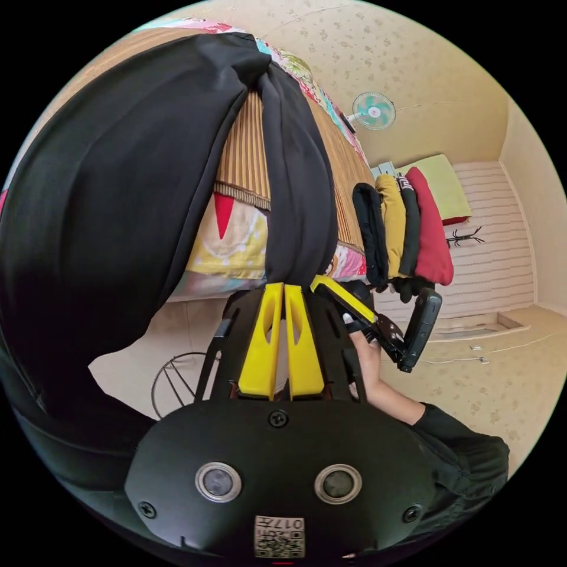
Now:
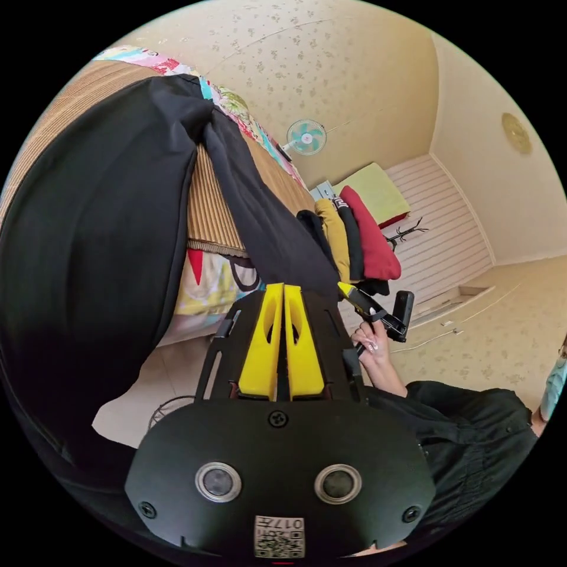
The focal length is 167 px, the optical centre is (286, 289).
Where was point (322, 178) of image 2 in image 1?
[385, 157]
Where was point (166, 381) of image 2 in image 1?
[185, 331]
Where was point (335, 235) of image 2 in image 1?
[393, 218]
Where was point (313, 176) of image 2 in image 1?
[377, 153]
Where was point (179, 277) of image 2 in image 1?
[196, 227]
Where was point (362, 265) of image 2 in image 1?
[415, 259]
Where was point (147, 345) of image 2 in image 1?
[149, 302]
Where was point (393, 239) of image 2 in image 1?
[448, 241]
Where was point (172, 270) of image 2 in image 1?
[189, 216]
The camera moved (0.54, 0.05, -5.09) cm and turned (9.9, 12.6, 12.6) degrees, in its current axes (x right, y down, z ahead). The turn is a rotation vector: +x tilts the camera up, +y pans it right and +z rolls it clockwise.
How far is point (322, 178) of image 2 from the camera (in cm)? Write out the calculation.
Match in image 1: (385, 157)
Lens distortion: too large to triangulate
Depth ≈ 224.7 cm
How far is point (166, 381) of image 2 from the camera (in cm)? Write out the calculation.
Match in image 1: (185, 331)
Lens distortion: too large to triangulate
Depth ≈ 59.1 cm
